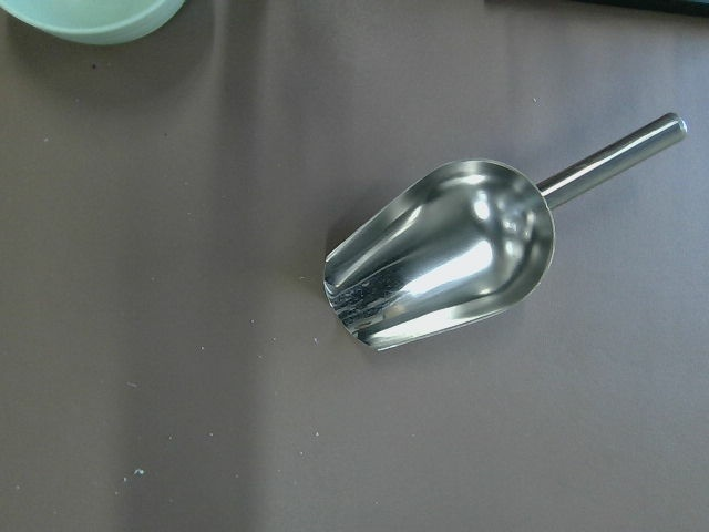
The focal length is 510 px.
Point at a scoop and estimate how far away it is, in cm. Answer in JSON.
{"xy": [443, 267], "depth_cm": 32.8}
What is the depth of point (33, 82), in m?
0.340
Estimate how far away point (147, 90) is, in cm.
34.4
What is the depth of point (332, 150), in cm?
35.0
